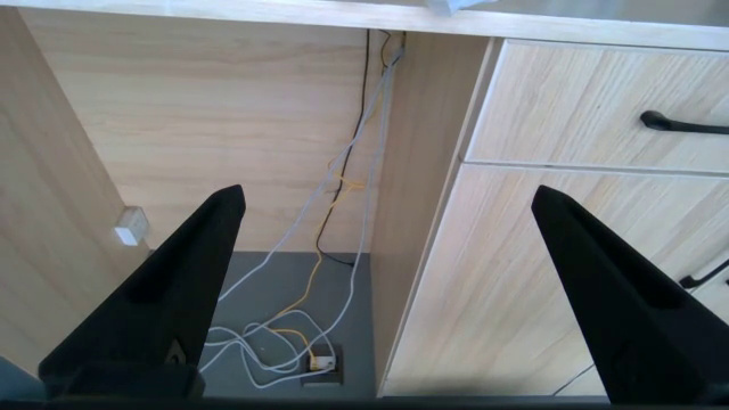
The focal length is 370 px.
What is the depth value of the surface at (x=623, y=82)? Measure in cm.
The camera is 32.3 centimetres from the surface at (x=623, y=82).
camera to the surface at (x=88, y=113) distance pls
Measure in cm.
Close to 85.0 centimetres.
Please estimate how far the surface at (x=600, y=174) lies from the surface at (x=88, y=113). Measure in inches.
39.0 inches or so.
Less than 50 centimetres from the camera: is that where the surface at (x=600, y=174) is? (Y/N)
Y
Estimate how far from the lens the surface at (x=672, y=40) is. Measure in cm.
Close to 29.9 centimetres.
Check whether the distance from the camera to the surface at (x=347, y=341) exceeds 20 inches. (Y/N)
Y
